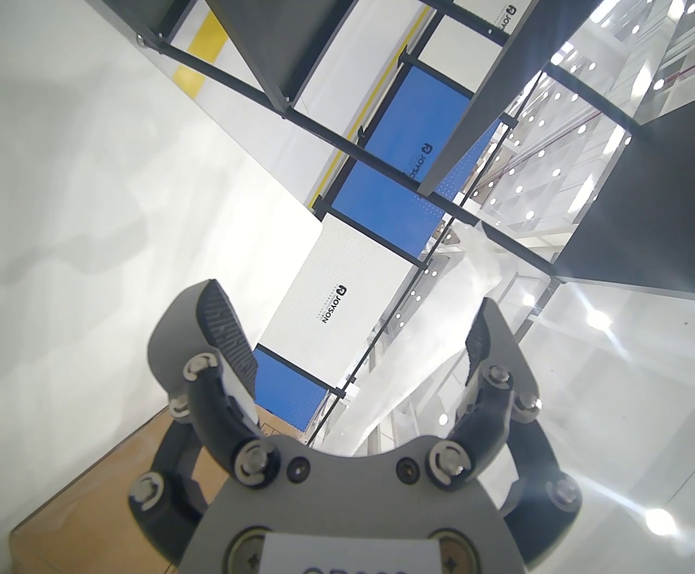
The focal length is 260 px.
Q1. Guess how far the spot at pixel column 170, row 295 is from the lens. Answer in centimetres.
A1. 19.4 centimetres

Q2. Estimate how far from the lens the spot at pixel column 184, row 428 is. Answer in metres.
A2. 0.078 metres

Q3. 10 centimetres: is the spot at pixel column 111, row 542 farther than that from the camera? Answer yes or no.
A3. Yes

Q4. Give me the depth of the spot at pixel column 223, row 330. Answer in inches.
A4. 3.9 inches

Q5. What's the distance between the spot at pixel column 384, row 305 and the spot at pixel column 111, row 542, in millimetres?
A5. 2357 millimetres

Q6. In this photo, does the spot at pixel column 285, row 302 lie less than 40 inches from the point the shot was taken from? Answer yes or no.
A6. No

